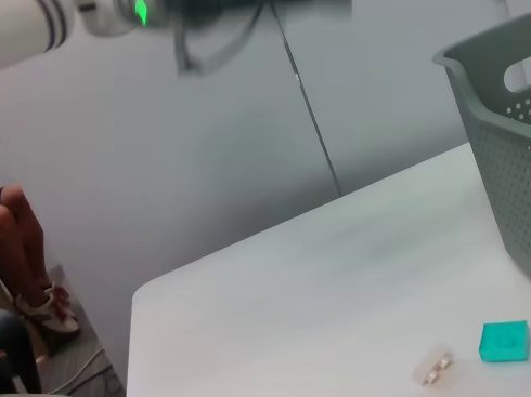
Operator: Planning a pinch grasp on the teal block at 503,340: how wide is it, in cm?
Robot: 3.5 cm.
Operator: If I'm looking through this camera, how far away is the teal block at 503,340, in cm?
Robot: 48.7 cm.
